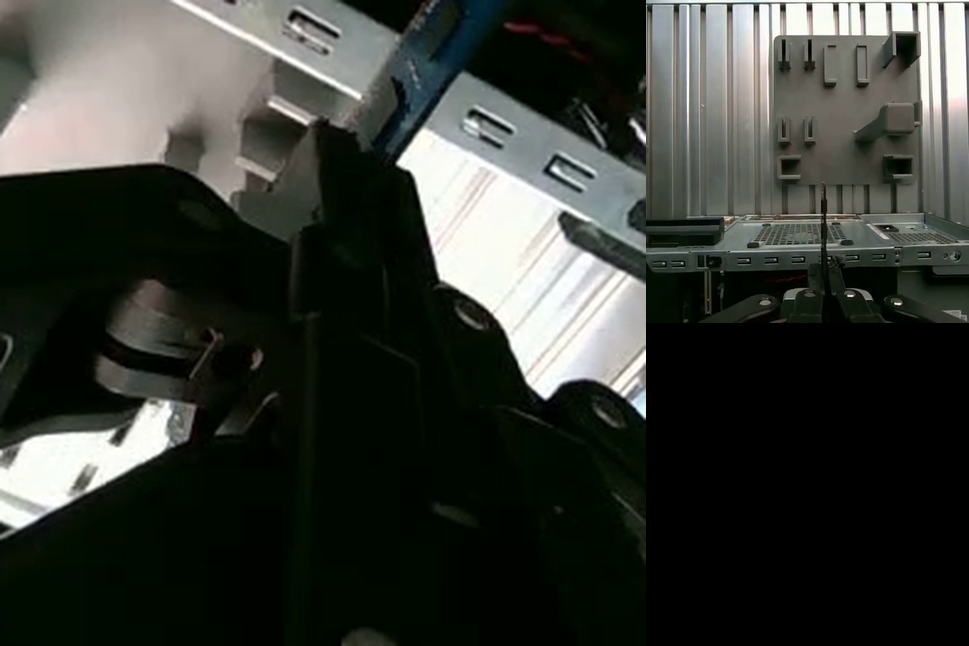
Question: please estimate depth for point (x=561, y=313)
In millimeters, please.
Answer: 444 mm

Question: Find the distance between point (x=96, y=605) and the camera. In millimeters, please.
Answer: 70 mm

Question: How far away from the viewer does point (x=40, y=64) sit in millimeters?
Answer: 365 mm

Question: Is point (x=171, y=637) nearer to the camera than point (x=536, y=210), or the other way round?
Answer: point (x=171, y=637)

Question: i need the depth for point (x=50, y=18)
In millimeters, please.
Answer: 355 mm

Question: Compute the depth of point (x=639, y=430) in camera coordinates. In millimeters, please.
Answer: 125 mm

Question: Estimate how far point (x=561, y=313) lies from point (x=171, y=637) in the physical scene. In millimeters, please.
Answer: 393 mm

